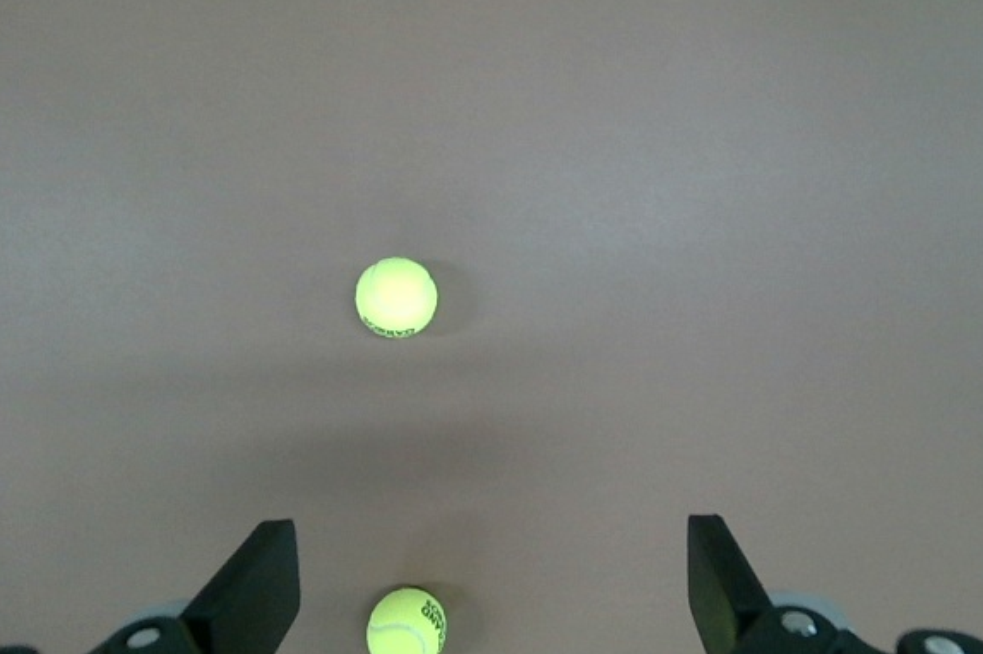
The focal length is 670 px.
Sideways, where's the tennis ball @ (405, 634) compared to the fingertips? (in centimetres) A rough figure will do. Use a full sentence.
The left/right gap between the gripper fingers and the tennis ball @ (405, 634) measures 9 centimetres left.
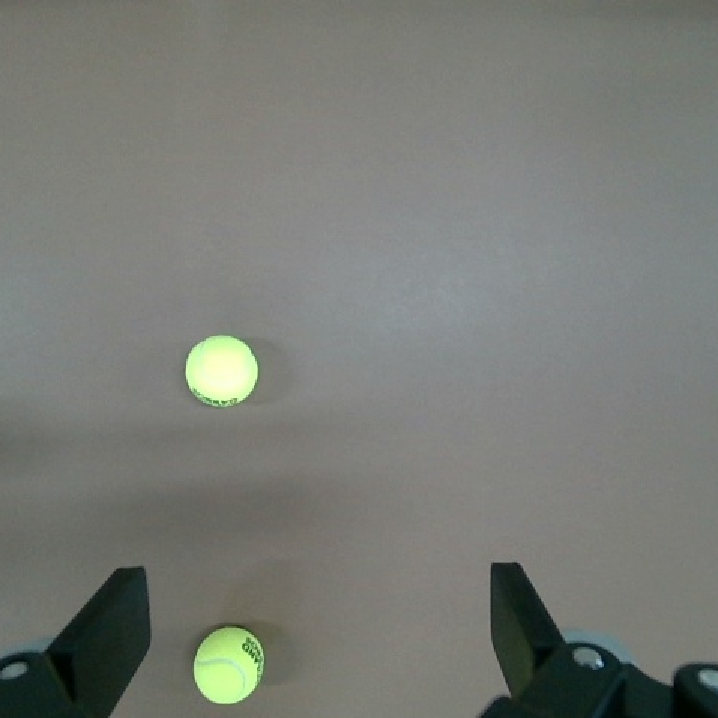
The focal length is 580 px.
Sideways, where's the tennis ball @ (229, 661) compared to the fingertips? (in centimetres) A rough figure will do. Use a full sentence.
The left/right gap between the gripper fingers and the tennis ball @ (229, 661) measures 11 centimetres left.
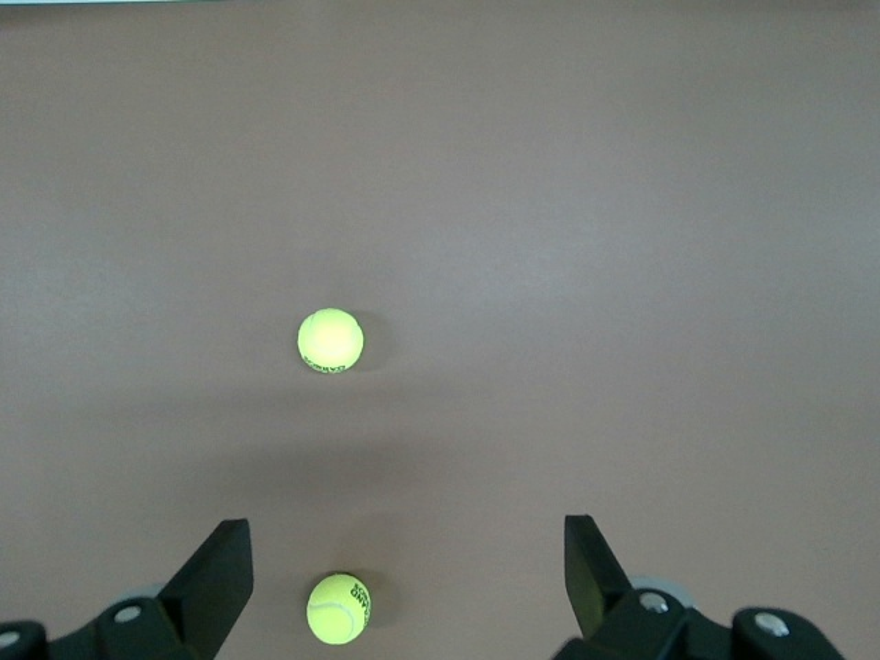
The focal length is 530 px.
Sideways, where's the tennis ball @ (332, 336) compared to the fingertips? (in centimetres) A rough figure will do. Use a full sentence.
The left/right gap between the gripper fingers and the tennis ball @ (332, 336) measures 10 centimetres left.
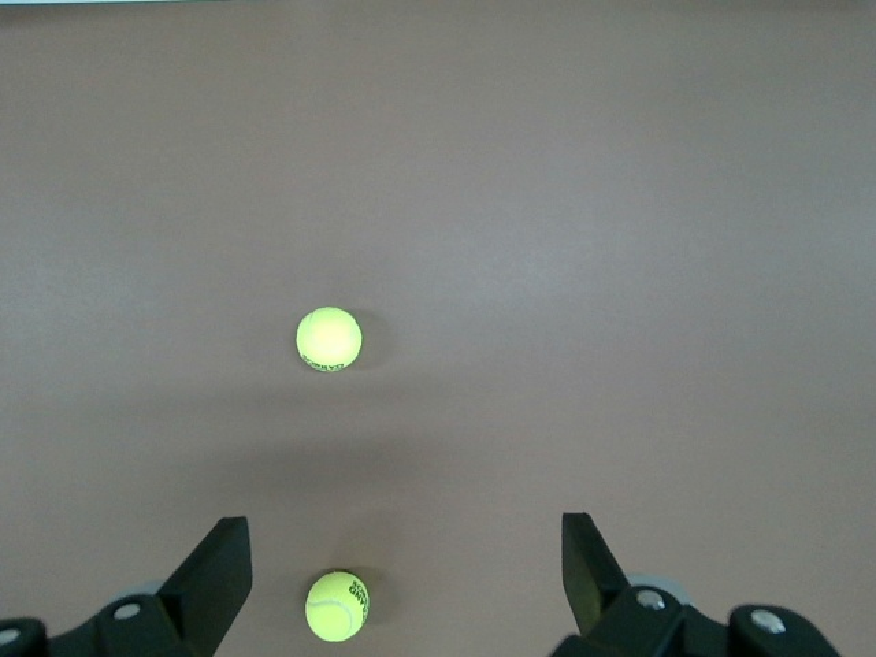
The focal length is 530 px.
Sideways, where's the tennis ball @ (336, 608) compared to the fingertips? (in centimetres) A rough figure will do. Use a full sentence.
The left/right gap between the gripper fingers and the tennis ball @ (336, 608) measures 9 centimetres left.
